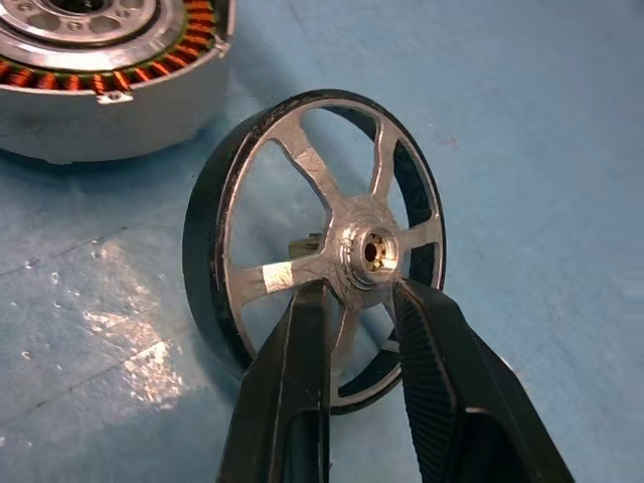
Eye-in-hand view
How far does the camera sit from the point at (130,278)? In mm, please. Answer in a sentence.
The z-distance from the camera to the point at (130,278) is 124 millimetres.
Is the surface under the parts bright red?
No, it's blue.
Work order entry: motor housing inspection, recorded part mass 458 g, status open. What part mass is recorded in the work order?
458 g
What distance is the point at (475,158) from the camera at? In mm, please. Answer in a sentence.
The distance between the camera and the point at (475,158) comes out to 209 millimetres.
Could you estimate how far the point at (396,55) is from the camera? In mm, please. Answer in a sentence.
The point at (396,55) has a depth from the camera of 217 millimetres.
Does the gap between the lens and the rotor at (301,170) exceed 77 millimetres? Return a boolean.
True
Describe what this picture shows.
A gripper's two dark fingers reach toward a metal spoked wheel with a black rim on a worn blue surface, with a round metal part holding copper windings at the upper left.
